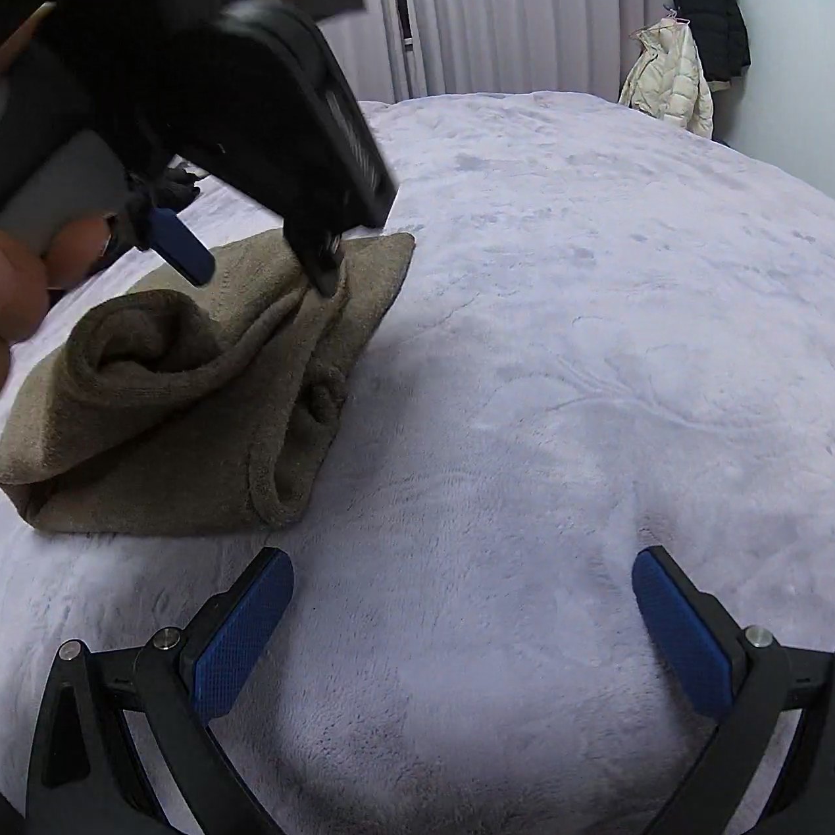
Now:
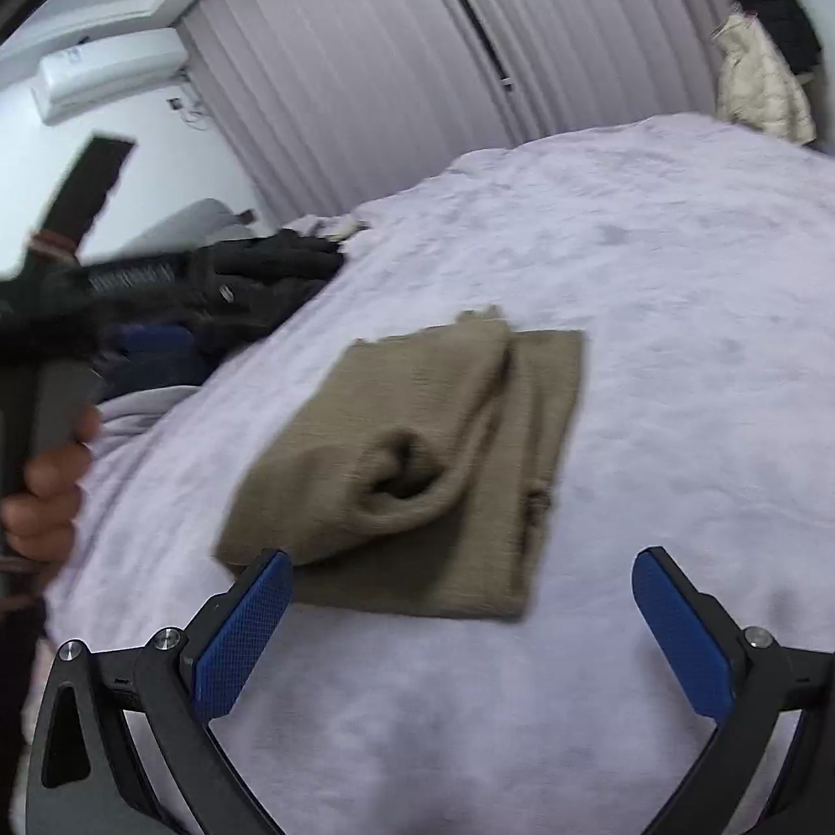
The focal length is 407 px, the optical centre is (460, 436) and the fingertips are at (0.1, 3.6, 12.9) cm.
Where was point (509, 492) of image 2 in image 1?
[286, 371]
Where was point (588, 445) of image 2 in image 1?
[397, 333]
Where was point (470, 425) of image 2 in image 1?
[263, 311]
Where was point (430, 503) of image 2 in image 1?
[189, 379]
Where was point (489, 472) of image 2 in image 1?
[271, 355]
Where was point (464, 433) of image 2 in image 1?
[254, 319]
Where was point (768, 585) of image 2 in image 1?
[637, 497]
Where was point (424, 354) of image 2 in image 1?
[237, 255]
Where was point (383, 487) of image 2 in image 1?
[142, 362]
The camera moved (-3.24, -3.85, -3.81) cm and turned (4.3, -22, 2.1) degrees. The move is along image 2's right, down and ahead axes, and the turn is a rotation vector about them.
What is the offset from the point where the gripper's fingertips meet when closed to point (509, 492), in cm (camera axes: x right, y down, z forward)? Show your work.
In image 1: (286, 371)
Lens distortion: small
Corrected for the turn = (286, 371) rotated by (-4.3, 22, -2.1) degrees = (451, 409)
Disparity in y = 409 − 492 = -83 px
Pixels from centre = 409 − 436 = -27 px
Depth = (focal length × move down − pixels from centre × move ahead) ÷ disparity = (407 × (-3.85) − (-27) × (-3.81)) ÷ (-83) = (-1566.95 − 102.87) ÷ (-83) = -1669.82 ÷ (-83) = 20.1 cm
Right of the camera = (x − centre x) × depth ÷ focal length = (509 − 460) × 20.1 ÷ 407 = 2.4 cm
Down from the camera = (y − centre y) × depth ÷ focal length = (492 − 436) × 20.1 ÷ 407 = 2.8 cm
Offset = (right, down, depth) − fingertips = (2.4, 2.8, 20.1) − (0.1, 3.6, 12.9) = (2.3, -0.8, 7.2) cm
Between the fingers? no
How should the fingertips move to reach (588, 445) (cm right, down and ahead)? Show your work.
In image 1: (397, 333)
Lens distortion: small
Corrected for the turn = (397, 333) rotated by (-4.3, 22, -2.1) degrees = (552, 364)
Disparity in y = 364 − 445 = -81 px
Pixels from centre = 364 − 436 = -72 px
Depth = (focal length × move down − pixels from centre × move ahead) ÷ disparity = (407 × (-3.85) − (-72) × (-3.81)) ÷ (-81) = (-1566.95 − 274.32) ÷ (-81) = -1841.27 ÷ (-81) = 22.7 cm
Right of the camera ≈ 7.4 cm
Down from the camera ≈ 0.5 cm
Offset = (right, down, depth) − fingertips = (7.4, 0.5, 22.7) − (0.1, 3.6, 12.9) = (7.3, -3.1, 9.8) cm
Between the fingers? no
